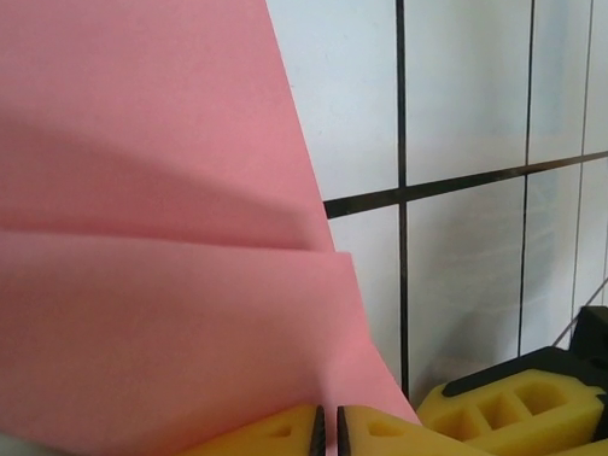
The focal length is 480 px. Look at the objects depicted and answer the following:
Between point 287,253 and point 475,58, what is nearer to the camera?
point 287,253

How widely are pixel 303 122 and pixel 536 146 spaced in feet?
0.49

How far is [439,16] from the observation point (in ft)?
0.43

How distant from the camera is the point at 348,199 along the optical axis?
106mm

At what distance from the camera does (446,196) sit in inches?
5.62

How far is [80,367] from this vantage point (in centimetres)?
6.2

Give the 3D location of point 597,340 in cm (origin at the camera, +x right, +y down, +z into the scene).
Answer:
(8.9, 3.4, 13.9)

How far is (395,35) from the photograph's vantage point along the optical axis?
11.5cm

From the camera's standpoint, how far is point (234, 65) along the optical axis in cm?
8.1

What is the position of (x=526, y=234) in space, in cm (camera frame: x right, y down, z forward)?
(9.7, 0.3, 20.3)

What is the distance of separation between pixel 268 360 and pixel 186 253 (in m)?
0.03

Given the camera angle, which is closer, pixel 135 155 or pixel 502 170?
pixel 135 155

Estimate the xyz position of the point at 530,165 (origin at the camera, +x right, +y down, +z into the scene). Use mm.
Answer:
(96, -26, 199)

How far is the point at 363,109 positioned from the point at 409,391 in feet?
0.26

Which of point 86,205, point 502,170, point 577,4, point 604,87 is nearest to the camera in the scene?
point 86,205

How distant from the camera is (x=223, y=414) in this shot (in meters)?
0.08

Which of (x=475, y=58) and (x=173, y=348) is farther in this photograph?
(x=475, y=58)

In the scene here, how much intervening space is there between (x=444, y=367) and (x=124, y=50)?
0.13 meters

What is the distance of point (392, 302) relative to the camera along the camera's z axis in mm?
124

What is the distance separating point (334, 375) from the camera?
9.7 centimetres

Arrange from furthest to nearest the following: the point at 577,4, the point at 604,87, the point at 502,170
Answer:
the point at 604,87
the point at 577,4
the point at 502,170

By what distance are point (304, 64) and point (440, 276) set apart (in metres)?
0.08

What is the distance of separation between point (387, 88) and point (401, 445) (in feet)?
0.26
